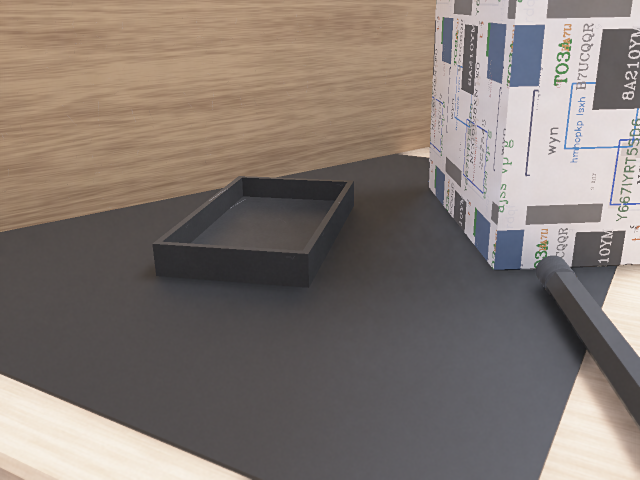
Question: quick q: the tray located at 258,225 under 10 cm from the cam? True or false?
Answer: False

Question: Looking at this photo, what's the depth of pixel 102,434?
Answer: 14.8 cm

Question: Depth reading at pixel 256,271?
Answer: 22.0 cm

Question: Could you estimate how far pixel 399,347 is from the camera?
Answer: 18.0 cm

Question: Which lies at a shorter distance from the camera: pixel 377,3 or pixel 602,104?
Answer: Pixel 602,104

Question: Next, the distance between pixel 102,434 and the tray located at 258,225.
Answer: 13.4 cm

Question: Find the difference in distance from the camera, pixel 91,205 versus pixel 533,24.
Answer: 9.9 cm

